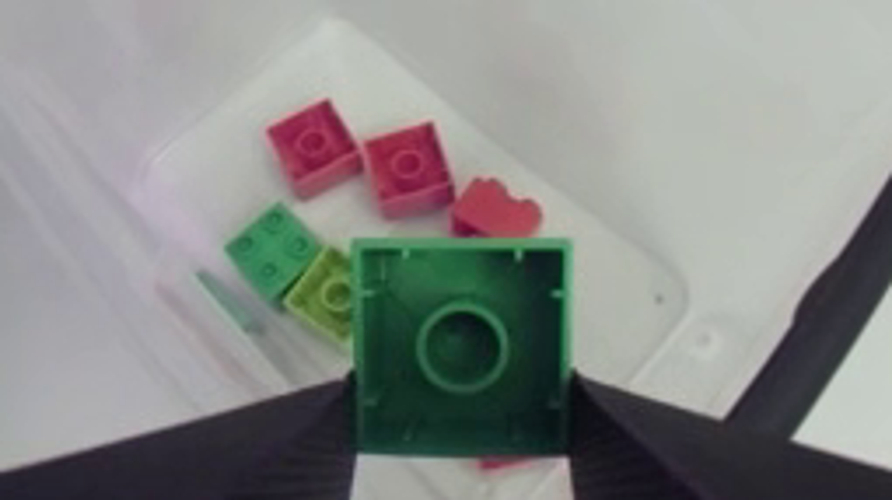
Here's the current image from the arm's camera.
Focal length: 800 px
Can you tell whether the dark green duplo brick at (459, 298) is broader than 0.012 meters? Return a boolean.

true

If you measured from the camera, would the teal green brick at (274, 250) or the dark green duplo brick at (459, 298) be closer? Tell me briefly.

It looks like the dark green duplo brick is nearer.

